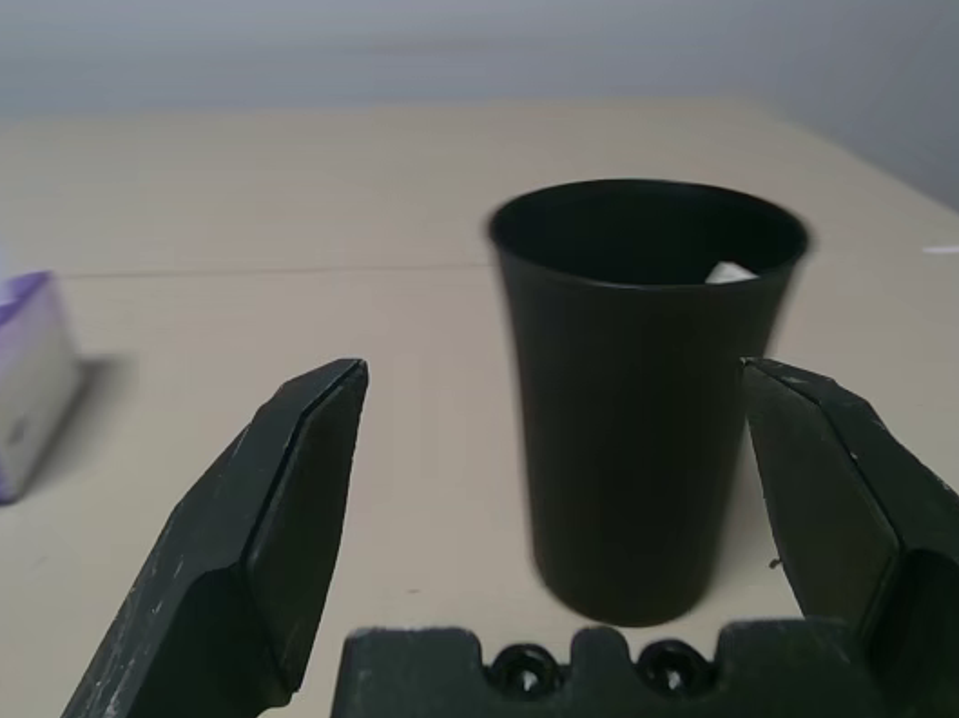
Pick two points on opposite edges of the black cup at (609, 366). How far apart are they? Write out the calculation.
Real size ≈ 13.2 cm
Opposite edges: (546, 582), (664, 182)
Size in the image = √((664 - 546)² + (582 - 182)²) = 417 px
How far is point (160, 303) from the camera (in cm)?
43.9
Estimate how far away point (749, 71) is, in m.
1.13
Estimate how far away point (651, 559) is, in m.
0.20
